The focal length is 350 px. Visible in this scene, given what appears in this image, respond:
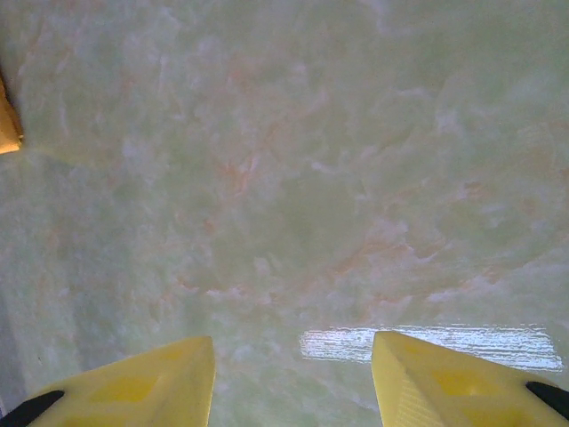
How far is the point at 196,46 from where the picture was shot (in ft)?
0.83

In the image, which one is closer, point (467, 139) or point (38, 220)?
point (467, 139)

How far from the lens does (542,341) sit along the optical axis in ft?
0.61

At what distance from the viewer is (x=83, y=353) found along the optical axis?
41.2cm

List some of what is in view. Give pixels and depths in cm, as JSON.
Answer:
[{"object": "worktop", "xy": [284, 177], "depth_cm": 24.0}]

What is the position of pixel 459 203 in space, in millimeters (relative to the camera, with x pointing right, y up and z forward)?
(96, 6, 192)

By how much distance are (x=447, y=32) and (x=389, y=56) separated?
1.21 inches

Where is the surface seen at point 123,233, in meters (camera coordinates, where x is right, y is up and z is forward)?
(-0.158, -0.019, 0.333)

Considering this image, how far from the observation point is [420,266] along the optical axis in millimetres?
209

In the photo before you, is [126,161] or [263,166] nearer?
[263,166]

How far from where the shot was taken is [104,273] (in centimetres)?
36.0

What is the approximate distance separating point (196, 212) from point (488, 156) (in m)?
0.21

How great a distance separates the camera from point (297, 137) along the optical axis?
0.756 feet

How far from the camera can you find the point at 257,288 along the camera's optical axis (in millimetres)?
269

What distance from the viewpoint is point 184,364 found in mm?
74

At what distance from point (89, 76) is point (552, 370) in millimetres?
409

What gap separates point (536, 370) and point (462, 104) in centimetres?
15.1

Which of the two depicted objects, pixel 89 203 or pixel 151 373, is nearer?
pixel 151 373
